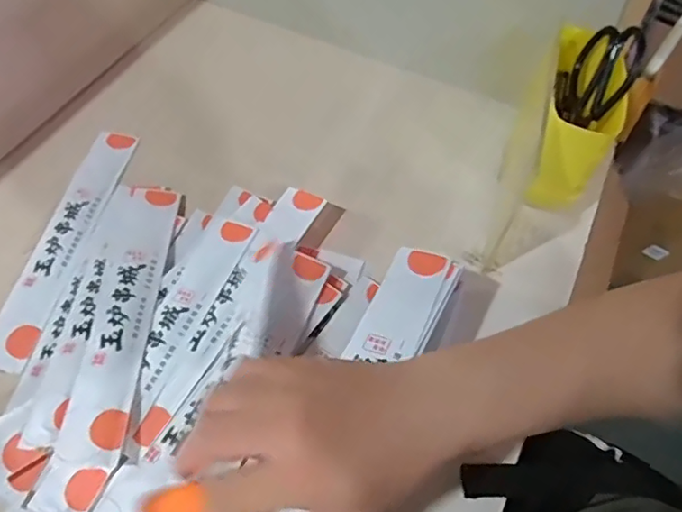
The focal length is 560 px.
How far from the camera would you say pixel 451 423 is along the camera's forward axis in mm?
283

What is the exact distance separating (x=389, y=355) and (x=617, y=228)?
25.55 inches

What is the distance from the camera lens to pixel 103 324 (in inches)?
18.78

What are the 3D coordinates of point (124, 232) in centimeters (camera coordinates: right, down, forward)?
(-20.8, -2.3, 54.6)

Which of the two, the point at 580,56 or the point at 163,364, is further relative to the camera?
the point at 580,56

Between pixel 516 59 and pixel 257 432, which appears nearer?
pixel 257 432

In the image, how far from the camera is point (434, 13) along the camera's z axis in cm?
67.2

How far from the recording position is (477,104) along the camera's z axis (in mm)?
692

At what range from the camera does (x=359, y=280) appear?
532 mm

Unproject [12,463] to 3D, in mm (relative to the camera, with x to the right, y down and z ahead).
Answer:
(-246, 156, 427)

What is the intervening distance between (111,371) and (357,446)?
0.263 m

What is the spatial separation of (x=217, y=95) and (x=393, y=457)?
54.9 centimetres

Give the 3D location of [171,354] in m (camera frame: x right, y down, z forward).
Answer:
(-0.140, 0.082, 0.467)

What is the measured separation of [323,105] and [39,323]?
1.244 ft

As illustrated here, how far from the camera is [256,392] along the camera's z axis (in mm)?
284

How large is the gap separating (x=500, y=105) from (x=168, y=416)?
1.672 feet

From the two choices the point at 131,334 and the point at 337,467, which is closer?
the point at 337,467

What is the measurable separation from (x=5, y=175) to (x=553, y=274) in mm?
594

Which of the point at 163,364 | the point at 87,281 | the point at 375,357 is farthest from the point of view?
the point at 87,281

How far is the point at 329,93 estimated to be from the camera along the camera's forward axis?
67.1 cm

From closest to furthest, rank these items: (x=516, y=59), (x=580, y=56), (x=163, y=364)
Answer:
(x=163, y=364) < (x=580, y=56) < (x=516, y=59)

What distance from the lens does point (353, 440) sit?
26.8 centimetres

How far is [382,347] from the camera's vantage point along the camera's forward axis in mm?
405
